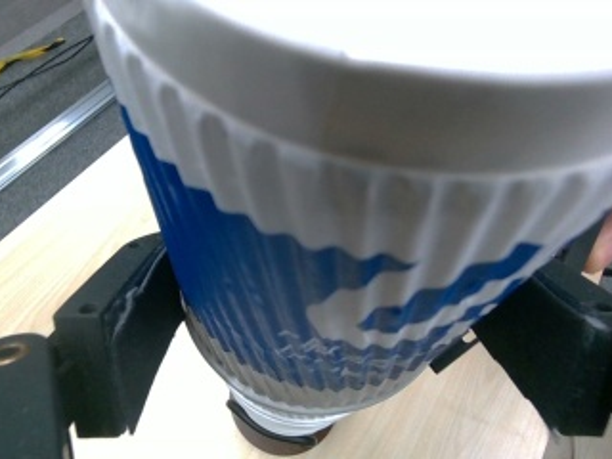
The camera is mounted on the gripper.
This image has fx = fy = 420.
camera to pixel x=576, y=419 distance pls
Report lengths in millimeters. 73 mm.
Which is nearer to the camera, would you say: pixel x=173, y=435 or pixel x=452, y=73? Pixel x=452, y=73.
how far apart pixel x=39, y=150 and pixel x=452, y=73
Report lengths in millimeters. 1538 mm.
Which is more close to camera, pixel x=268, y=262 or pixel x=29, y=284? Pixel x=268, y=262.
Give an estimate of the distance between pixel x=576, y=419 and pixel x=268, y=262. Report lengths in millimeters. 62 mm.
